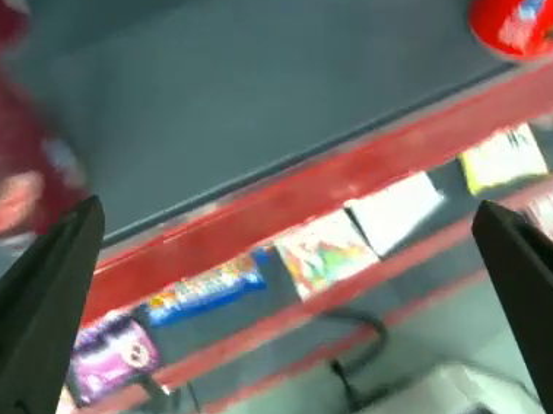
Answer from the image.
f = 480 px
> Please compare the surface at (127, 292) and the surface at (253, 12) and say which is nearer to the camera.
The surface at (127, 292)
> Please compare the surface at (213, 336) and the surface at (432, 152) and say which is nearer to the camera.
The surface at (432, 152)
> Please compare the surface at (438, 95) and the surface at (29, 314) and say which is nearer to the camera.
The surface at (29, 314)
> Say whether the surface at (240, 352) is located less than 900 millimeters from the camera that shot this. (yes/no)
Yes
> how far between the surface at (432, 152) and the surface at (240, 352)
442 millimeters
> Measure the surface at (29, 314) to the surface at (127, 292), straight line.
186 millimeters
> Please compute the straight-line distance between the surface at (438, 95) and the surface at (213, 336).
445 millimeters
